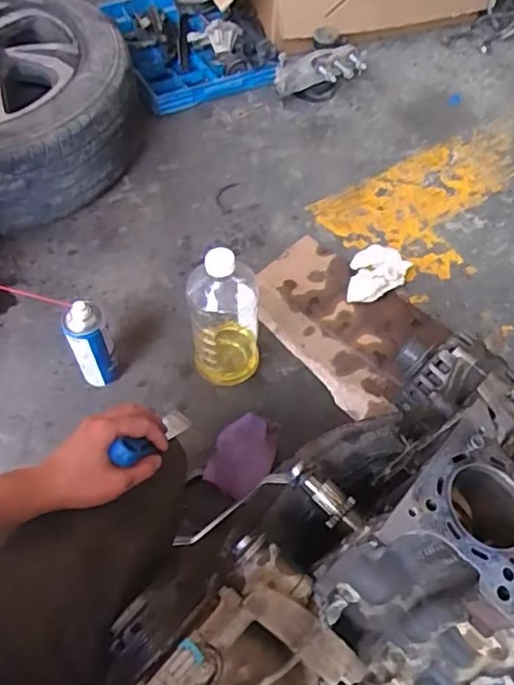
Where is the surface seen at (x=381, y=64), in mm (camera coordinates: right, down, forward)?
(329, -735, 1533)

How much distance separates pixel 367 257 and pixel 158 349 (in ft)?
1.51

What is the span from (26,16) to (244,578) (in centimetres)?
127.4

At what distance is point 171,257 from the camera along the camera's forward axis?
1153mm

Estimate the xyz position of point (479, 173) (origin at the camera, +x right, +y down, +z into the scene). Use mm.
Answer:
(504, -382, 1305)

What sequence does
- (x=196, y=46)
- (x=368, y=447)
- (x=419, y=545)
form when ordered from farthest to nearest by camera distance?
(x=196, y=46) > (x=368, y=447) > (x=419, y=545)

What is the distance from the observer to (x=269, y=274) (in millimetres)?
1117

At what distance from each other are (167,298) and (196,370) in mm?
175

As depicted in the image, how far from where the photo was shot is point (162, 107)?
1.42m

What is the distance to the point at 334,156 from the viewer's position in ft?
4.39

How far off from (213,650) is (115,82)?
41.38 inches

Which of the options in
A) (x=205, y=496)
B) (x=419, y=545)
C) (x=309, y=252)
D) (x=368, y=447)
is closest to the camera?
(x=419, y=545)

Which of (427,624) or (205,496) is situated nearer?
(427,624)

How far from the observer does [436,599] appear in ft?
1.66

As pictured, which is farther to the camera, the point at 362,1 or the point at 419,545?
the point at 362,1

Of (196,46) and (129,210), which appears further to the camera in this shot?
(196,46)

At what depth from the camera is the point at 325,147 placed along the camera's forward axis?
135.3 cm

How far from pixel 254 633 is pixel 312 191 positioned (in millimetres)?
991

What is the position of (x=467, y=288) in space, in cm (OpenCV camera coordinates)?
(41.6, -10.5, 112.9)

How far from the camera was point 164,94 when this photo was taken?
1.40m

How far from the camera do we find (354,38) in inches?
59.07

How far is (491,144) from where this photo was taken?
1.36 meters

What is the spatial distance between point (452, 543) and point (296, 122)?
117.5 centimetres
